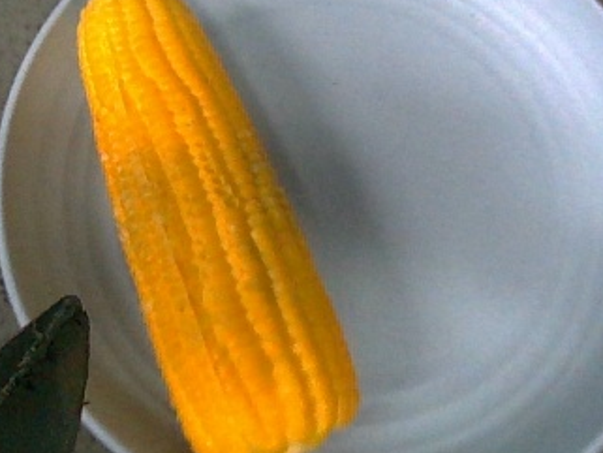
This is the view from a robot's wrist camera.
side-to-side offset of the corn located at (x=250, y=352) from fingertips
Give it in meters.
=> Looks like 0.029 meters to the left.
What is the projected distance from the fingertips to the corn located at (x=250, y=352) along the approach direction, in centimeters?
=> Around 6.5 centimeters forward.
